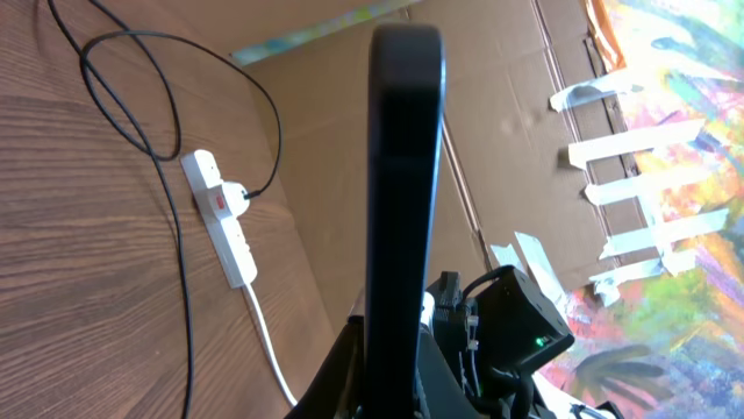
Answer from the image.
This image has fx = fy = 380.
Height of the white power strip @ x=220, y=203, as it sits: 2.1 inches
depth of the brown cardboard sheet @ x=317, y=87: 37.8 inches
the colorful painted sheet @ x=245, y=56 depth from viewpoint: 37.1 inches
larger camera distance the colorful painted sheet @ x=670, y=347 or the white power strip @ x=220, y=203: the colorful painted sheet
